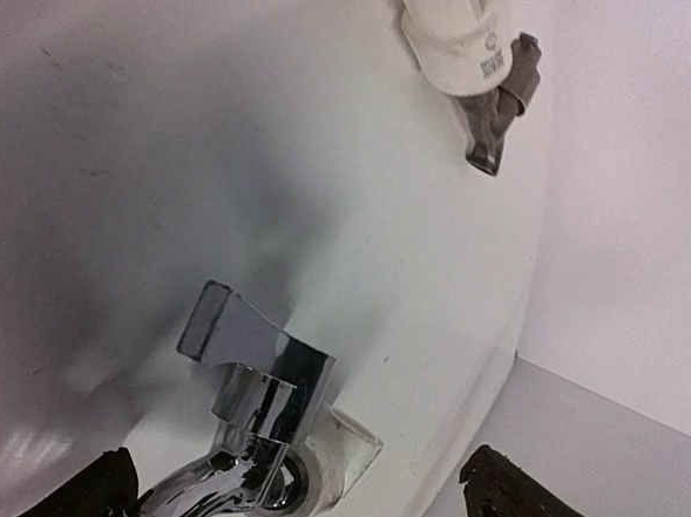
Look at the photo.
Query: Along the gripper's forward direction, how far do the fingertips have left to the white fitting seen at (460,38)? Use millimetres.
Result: 73 mm
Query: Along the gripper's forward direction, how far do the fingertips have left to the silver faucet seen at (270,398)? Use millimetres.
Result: 21 mm
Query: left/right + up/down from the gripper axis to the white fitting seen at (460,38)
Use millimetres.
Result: 52 mm right, 111 mm up
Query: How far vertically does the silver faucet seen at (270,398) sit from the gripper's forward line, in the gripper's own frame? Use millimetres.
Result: 8 mm up
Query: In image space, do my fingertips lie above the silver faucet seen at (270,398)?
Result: no
